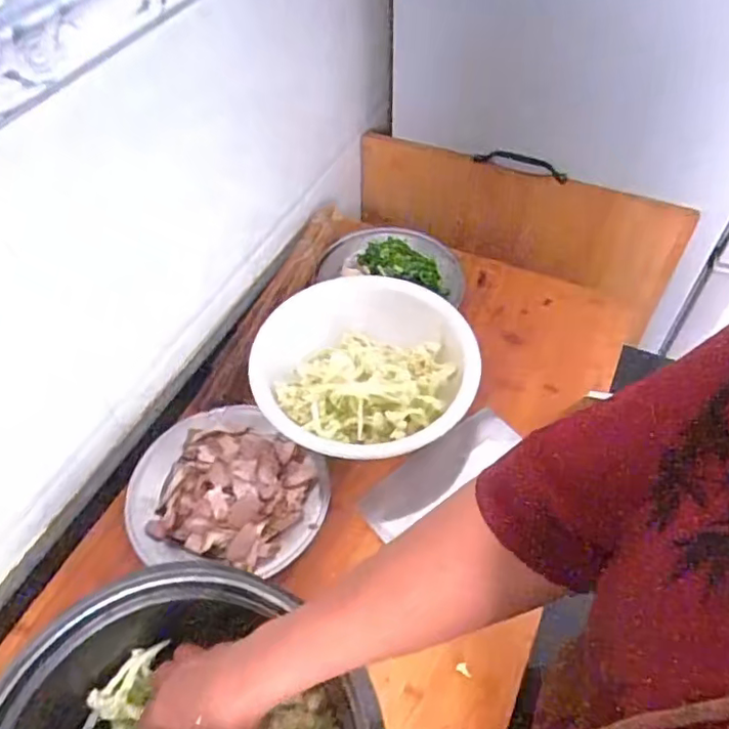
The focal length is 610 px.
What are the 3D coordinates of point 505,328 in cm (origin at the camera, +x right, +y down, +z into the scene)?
(18.5, -4.8, 80.3)

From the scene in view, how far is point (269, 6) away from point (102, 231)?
13.92 inches

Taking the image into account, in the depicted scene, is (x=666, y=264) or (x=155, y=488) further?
(x=666, y=264)

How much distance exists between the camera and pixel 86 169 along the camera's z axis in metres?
0.632

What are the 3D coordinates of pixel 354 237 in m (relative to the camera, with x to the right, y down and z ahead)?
(-0.015, -0.191, 0.916)

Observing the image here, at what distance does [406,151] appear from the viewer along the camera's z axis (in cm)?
100.9

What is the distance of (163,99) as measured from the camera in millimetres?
638

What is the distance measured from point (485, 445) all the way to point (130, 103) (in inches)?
20.41

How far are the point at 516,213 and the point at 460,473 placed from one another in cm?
47.2

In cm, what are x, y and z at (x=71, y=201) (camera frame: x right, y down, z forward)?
(-30.7, -17.1, 64.1)

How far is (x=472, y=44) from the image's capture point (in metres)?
0.860

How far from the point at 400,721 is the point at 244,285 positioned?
55.8cm

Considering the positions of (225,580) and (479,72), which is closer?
(225,580)

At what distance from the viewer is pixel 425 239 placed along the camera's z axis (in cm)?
91.0

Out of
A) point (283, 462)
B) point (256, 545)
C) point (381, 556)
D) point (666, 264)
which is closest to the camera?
point (381, 556)

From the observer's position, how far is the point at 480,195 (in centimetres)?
100.3

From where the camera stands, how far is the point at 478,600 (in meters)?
0.346

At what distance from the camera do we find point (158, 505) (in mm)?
647

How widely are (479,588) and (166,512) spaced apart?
39.2cm

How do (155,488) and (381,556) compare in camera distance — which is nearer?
(381,556)

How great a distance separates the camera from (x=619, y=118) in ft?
3.294

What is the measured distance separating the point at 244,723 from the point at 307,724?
117 millimetres

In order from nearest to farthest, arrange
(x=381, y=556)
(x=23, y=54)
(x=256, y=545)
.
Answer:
1. (x=381, y=556)
2. (x=23, y=54)
3. (x=256, y=545)
